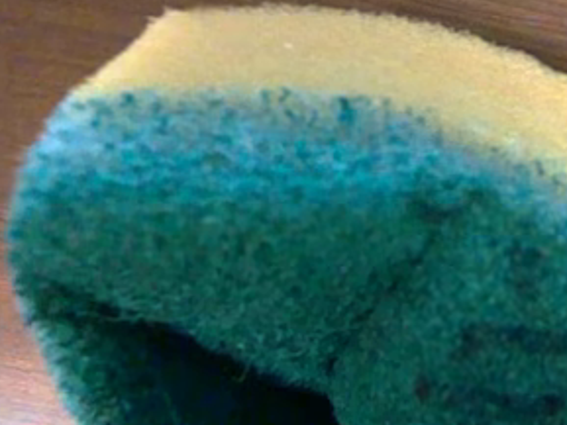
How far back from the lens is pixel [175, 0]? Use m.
Pixel [175, 0] sits about 0.398 meters away.

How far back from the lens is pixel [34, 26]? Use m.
Pixel [34, 26] sits about 0.410 meters away.

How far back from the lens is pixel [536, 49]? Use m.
Pixel [536, 49] sits about 0.363 meters away.

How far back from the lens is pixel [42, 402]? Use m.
Pixel [42, 402] sits about 0.396 meters away.

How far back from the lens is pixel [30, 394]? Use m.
Pixel [30, 394] sits about 0.397 meters away.

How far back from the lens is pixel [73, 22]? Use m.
Pixel [73, 22] sits about 0.406 meters away.

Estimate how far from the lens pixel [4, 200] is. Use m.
The depth is 0.406 meters.

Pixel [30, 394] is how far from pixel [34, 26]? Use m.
The distance is about 0.214 meters.

